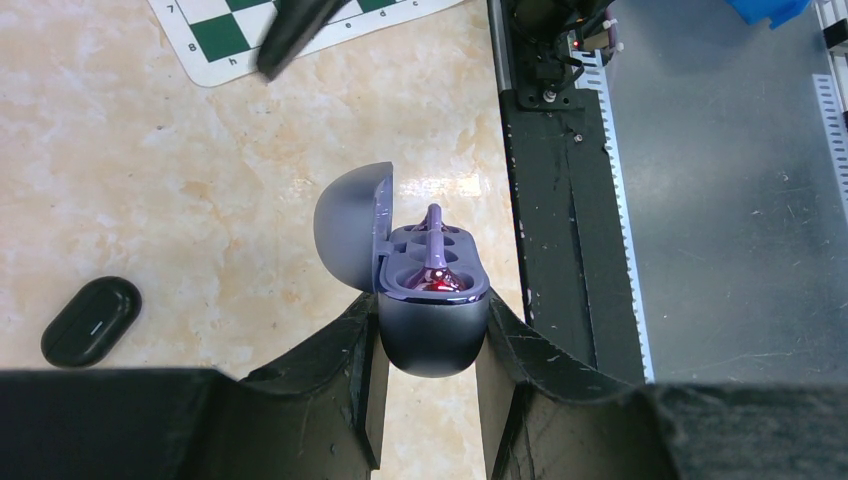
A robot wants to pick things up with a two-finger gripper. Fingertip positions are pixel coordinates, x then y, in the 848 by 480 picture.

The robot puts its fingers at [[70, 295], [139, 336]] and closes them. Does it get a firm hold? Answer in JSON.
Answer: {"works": true}

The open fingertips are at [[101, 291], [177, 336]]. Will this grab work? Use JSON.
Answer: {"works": false, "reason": "finger_hits_object"}

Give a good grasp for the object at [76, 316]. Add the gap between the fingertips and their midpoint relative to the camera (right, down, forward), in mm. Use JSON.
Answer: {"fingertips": [[60, 298], [141, 342]], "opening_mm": 62, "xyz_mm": [-235, 58, 305]}

